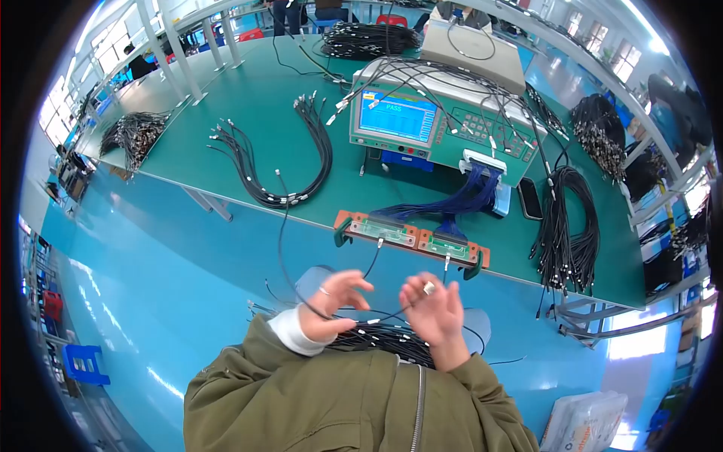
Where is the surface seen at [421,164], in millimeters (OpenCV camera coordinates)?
(125, -179, 587)

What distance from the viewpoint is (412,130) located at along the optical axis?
0.454 m

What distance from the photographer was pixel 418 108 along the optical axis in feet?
1.361

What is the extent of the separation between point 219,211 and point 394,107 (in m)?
1.267

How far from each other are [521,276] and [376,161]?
1.592 feet

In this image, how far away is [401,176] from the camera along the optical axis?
57.4 cm

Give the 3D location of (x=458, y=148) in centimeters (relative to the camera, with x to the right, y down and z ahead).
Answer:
(18.3, -18.1, 45.4)

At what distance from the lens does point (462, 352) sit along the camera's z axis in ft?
1.078

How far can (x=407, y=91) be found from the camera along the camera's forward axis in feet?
1.297

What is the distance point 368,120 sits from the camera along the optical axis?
0.459m

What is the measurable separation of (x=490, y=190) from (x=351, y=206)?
312mm

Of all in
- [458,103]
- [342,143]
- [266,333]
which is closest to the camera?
[266,333]

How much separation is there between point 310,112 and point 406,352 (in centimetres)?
75.0

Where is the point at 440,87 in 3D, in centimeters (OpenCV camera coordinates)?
(12.6, -27.5, 36.7)

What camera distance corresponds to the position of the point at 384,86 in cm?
38.2

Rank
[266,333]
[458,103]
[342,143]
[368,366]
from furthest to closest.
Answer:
[342,143], [458,103], [266,333], [368,366]

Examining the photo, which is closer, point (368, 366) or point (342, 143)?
point (368, 366)

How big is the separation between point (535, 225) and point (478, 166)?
0.970ft

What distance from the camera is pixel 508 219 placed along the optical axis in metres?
0.545

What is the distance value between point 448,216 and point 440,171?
0.137 metres

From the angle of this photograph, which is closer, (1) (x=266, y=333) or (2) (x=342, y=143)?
(1) (x=266, y=333)

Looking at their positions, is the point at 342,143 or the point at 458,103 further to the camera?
the point at 342,143

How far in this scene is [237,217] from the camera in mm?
1246
